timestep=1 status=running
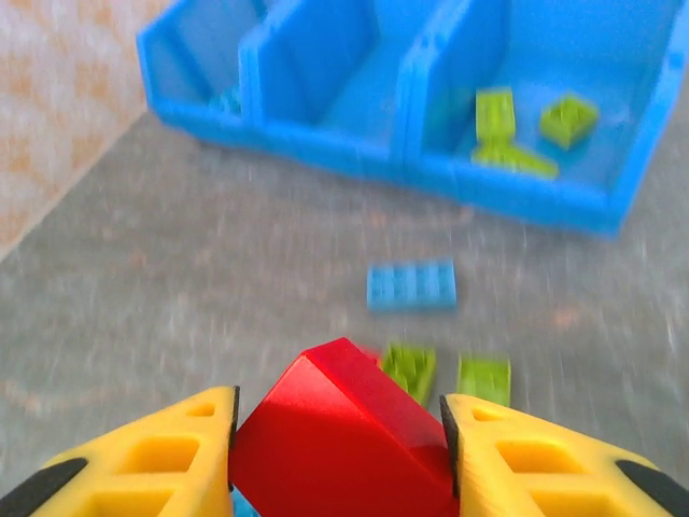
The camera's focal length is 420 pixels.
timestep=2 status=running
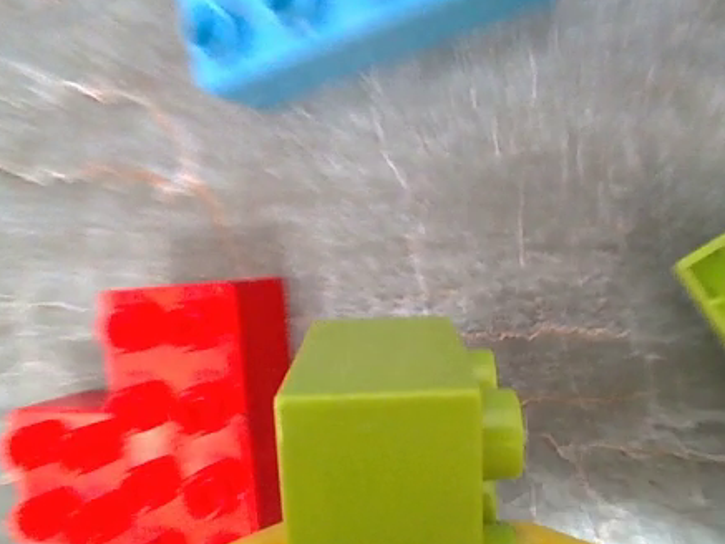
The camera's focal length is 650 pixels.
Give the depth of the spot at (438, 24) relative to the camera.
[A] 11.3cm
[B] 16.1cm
[A]
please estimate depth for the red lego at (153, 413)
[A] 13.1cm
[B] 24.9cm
[A]
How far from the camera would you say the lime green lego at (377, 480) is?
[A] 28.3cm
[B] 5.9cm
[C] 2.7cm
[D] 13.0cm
[B]
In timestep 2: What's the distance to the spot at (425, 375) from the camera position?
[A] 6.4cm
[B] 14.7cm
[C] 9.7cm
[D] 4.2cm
[A]
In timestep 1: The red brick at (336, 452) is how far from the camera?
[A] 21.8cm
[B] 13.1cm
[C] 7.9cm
[C]
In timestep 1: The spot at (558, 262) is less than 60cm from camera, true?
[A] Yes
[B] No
[A]
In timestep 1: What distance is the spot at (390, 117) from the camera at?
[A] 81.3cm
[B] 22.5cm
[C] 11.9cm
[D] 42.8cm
[D]
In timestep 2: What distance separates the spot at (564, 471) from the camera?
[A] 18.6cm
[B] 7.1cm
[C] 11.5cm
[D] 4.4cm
[C]
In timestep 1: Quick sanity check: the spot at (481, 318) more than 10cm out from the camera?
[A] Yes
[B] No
[A]
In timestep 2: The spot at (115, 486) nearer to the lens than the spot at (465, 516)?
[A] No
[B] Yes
[A]
